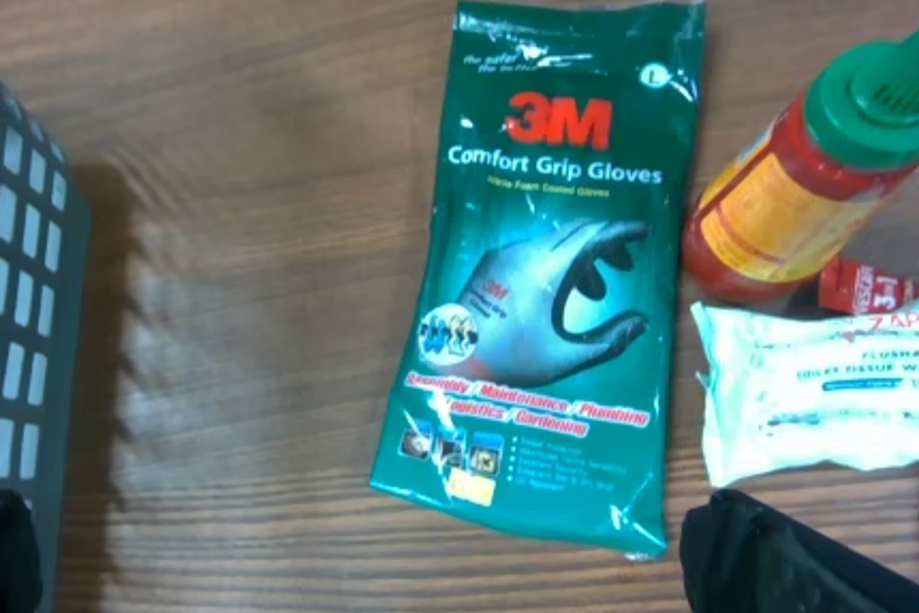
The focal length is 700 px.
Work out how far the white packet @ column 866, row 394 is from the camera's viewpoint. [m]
0.296m

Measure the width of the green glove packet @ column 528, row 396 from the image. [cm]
12.5cm

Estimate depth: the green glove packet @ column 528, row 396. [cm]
33.7cm

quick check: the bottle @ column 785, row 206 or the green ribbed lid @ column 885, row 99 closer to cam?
the green ribbed lid

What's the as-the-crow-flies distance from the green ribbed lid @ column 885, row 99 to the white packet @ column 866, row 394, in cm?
14.6cm

